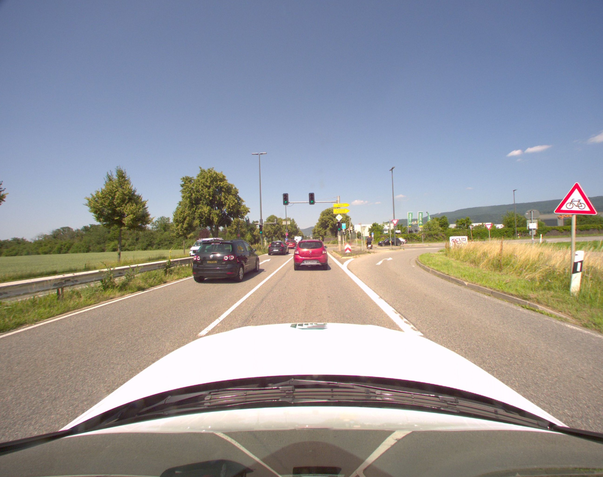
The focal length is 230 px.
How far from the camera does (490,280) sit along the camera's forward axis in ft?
22.6

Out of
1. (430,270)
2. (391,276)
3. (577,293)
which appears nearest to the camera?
(577,293)

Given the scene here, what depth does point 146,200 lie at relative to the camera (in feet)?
83.7

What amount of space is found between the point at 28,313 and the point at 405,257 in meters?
19.0

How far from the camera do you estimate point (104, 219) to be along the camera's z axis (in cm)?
2335

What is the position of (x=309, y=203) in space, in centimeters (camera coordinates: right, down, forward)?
(41, -399, 2690)

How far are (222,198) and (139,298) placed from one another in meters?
41.1

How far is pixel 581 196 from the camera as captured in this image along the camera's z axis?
5295mm

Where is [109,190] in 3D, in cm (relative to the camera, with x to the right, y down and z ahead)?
(-2014, -471, 2318)

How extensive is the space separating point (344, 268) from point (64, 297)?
9.82m

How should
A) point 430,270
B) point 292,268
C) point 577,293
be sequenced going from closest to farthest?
point 577,293 → point 430,270 → point 292,268

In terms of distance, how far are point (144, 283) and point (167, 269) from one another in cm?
178

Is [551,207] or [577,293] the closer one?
[577,293]

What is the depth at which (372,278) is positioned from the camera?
8584 mm

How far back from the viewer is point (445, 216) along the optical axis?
7275 cm

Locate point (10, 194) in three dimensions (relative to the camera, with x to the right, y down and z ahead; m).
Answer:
(-17.93, -2.57, 13.72)

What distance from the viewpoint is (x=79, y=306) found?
5260mm

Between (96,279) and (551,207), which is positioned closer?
(551,207)

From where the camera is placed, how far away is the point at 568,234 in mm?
45586

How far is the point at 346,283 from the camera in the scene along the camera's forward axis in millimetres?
7809

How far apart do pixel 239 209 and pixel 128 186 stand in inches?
960

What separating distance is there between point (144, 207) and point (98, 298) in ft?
78.5

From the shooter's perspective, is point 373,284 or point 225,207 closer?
point 373,284
